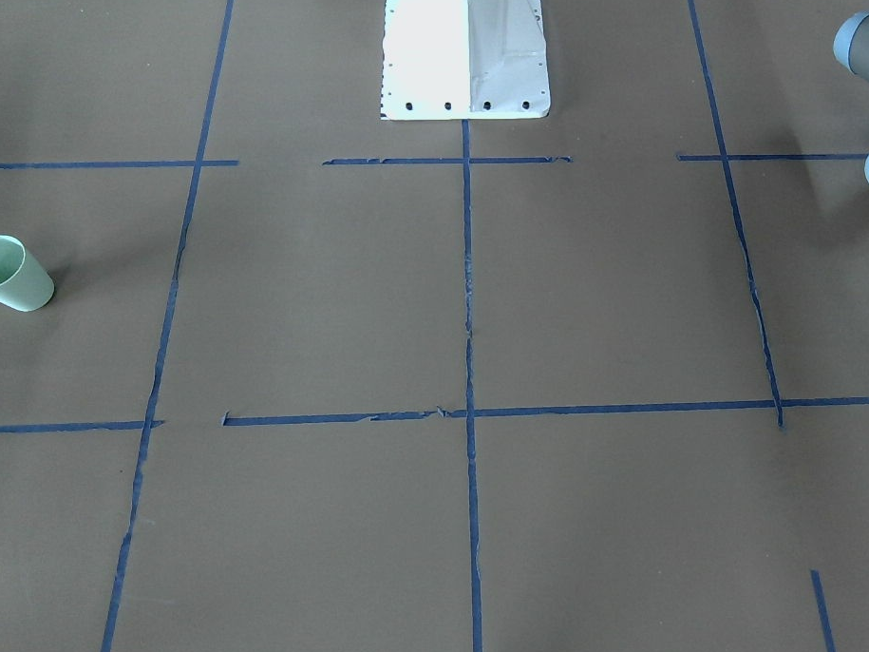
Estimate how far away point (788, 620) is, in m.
0.748
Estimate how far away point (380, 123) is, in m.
1.019
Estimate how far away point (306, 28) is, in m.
1.090
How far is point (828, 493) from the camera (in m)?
0.812
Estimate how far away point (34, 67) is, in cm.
103.2
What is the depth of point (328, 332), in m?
0.876
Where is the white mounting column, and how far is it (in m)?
(449, 53), 0.997 m
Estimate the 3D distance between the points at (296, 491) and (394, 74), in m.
0.656
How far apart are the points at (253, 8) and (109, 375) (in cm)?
67.0
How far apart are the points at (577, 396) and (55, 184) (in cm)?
81.2
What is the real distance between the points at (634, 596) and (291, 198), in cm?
71.4
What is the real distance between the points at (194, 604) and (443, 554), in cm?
27.9
